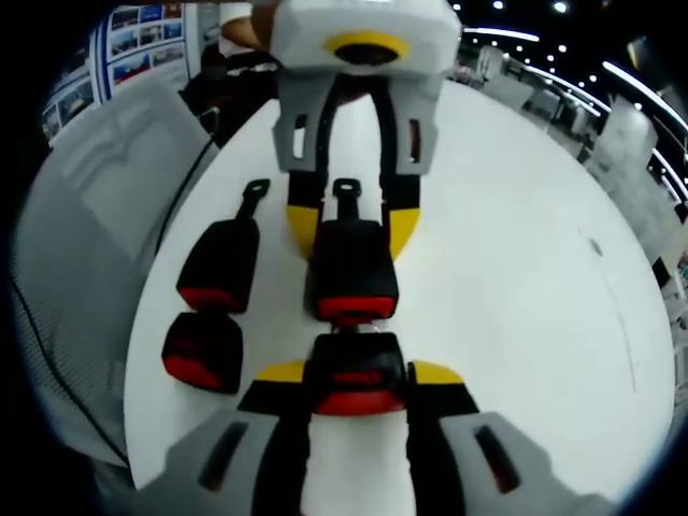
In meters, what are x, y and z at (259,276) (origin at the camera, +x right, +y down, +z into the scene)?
(-0.069, 0.010, 0.162)

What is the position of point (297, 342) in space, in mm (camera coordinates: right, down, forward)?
(-34, 50, 136)

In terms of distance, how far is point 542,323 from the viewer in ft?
0.47

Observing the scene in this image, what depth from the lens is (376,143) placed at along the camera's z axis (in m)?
0.29

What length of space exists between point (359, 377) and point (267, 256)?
117 millimetres

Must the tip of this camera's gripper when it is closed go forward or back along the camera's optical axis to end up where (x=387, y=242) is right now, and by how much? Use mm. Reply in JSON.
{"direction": "forward", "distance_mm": 29}

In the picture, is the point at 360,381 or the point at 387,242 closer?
the point at 360,381

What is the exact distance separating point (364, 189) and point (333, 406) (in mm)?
198

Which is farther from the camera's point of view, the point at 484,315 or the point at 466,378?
the point at 484,315

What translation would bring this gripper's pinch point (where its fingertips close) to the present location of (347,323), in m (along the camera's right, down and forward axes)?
(-0.006, -0.027, 0.006)

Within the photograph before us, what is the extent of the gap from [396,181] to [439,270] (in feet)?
0.27

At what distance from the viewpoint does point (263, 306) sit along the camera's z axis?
5.84 inches

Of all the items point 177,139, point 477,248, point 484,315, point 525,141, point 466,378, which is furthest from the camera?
point 525,141

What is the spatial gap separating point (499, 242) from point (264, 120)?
0.44 metres

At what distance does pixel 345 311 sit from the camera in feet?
0.43

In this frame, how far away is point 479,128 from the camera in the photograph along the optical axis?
41.7 cm

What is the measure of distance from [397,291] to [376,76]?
12.7 cm

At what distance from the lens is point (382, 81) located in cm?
9.6

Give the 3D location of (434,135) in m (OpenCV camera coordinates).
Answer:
(0.050, -0.076, 0.114)

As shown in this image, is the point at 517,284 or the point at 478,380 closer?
the point at 478,380

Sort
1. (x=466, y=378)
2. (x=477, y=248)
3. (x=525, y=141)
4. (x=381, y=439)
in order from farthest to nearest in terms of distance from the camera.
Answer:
(x=525, y=141)
(x=477, y=248)
(x=466, y=378)
(x=381, y=439)

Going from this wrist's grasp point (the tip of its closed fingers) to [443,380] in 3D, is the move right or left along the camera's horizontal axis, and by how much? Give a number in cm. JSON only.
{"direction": "right", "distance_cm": 3.6}

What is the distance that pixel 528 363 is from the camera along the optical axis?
4.89 inches

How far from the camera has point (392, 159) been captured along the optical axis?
0.409 feet

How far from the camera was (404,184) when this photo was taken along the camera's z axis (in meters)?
0.13

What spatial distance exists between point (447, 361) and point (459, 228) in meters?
0.13

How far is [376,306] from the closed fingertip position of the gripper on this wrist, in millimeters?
38
